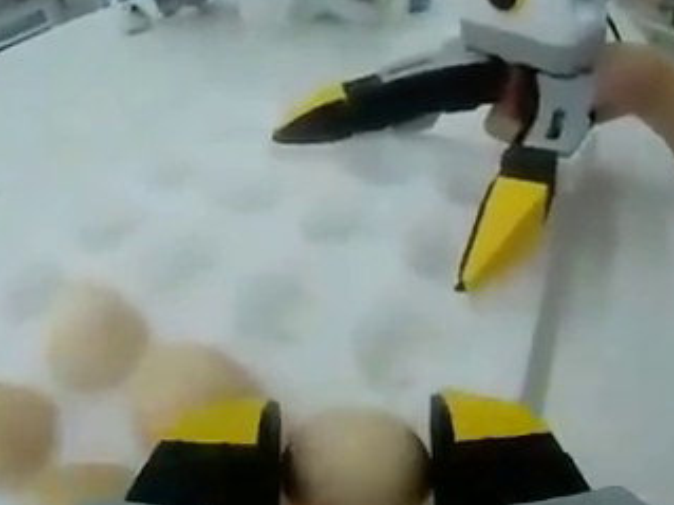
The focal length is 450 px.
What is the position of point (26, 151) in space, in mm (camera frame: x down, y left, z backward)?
(-82, 283, -328)

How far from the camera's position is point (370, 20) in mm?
577

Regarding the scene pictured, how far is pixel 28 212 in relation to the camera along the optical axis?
0.259 metres

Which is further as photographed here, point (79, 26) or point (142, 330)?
point (79, 26)

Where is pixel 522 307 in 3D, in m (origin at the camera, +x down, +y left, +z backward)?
(0.023, -0.072, -0.163)

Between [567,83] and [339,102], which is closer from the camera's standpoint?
[567,83]

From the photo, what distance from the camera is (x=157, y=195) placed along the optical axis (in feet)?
0.739

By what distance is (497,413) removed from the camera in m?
0.095

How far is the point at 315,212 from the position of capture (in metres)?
0.212

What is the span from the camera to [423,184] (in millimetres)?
228

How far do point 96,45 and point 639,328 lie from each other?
0.770 m

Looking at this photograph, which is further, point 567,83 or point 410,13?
point 410,13

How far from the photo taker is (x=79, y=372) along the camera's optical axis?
130mm

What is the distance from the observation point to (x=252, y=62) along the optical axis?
1.496 feet

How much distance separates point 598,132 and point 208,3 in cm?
77.9

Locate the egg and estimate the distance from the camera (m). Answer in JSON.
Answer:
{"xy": [356, 474], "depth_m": 0.091}

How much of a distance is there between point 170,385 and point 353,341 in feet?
0.216

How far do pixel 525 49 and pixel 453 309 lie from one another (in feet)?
0.448
